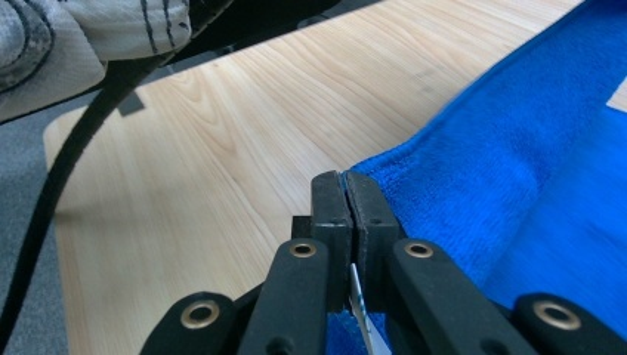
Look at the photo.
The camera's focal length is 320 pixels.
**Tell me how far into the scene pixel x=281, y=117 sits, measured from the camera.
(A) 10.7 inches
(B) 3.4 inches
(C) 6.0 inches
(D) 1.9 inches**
A

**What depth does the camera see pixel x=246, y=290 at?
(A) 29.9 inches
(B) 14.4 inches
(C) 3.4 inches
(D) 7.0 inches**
D

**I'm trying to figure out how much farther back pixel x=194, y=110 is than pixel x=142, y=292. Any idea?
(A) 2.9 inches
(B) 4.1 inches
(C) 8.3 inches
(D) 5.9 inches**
B

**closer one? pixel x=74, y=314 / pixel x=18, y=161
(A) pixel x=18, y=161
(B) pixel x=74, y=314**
B

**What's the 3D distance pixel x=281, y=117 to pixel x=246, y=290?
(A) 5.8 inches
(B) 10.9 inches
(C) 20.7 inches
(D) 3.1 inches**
A

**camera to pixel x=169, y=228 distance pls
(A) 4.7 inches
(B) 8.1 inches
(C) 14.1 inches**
B

